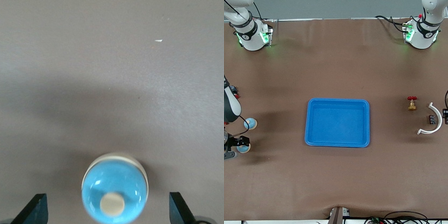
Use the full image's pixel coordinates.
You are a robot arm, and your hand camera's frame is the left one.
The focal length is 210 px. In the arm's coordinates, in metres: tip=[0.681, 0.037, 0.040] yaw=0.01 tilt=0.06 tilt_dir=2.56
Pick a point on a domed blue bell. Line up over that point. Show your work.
Domed blue bell: pixel (114, 190)
Where the gripper would land: (108, 193)
Error right in the image ≈ 0.004 m
Error up in the image ≈ 0.002 m
Image right, in the arm's axes = (cos(yaw), sin(yaw)) = (cos(0.01), sin(0.01)) = (1.000, 0.010)
Image up, in the arm's axes = (-sin(yaw), cos(yaw)) = (-0.010, 1.000)
Move = error right * image right + error up * image up = 0.004 * (1.000, 0.010) + 0.002 * (-0.010, 1.000) = (0.004, 0.002) m
New position = tip + move = (0.681, 0.037) + (0.004, 0.002) = (0.685, 0.039) m
Length of the move = sqrt(0.004^2 + 0.002^2) = 0.004 m
Lined up before the move (within 0.02 m)? 0.004 < 0.02, so yes
